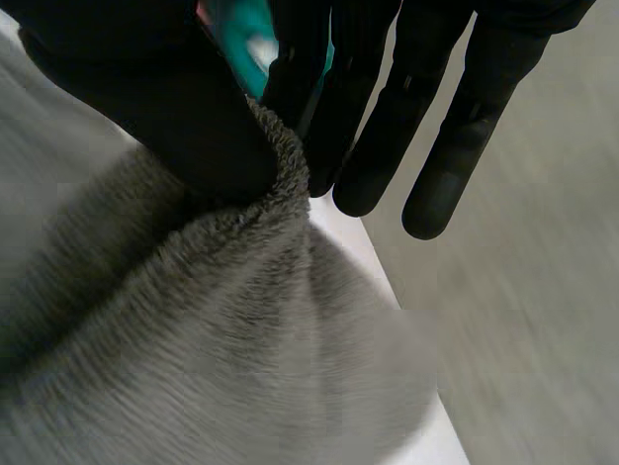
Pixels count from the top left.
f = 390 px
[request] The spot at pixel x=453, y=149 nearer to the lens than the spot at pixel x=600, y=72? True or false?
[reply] true
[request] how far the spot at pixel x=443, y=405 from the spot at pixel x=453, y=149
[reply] 584 mm
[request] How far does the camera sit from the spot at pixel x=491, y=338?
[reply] 595 mm
